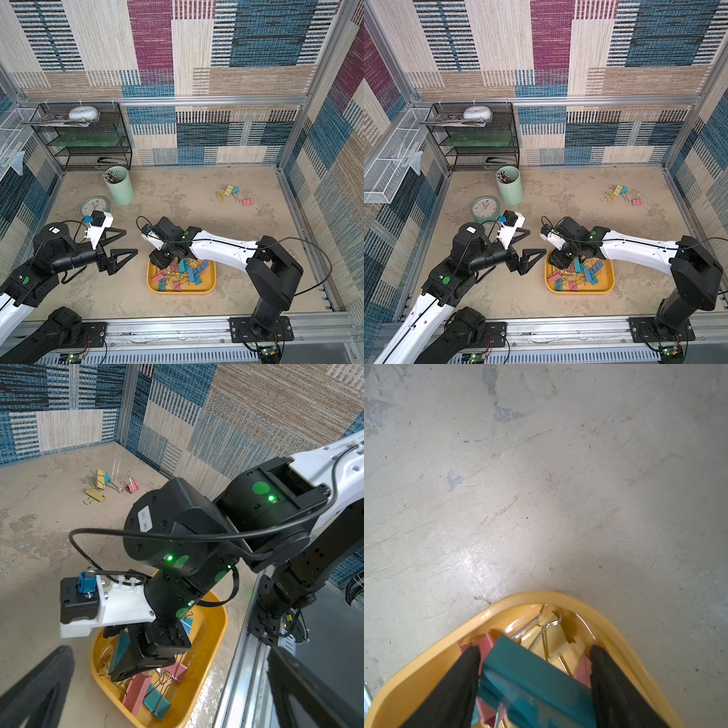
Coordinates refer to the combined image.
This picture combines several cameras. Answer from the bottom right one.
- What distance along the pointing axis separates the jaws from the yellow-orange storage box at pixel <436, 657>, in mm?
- The yellow-orange storage box at pixel <436, 657>: 11 mm.
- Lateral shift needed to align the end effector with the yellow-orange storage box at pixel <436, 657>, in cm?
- 5.5 cm left, roughly.
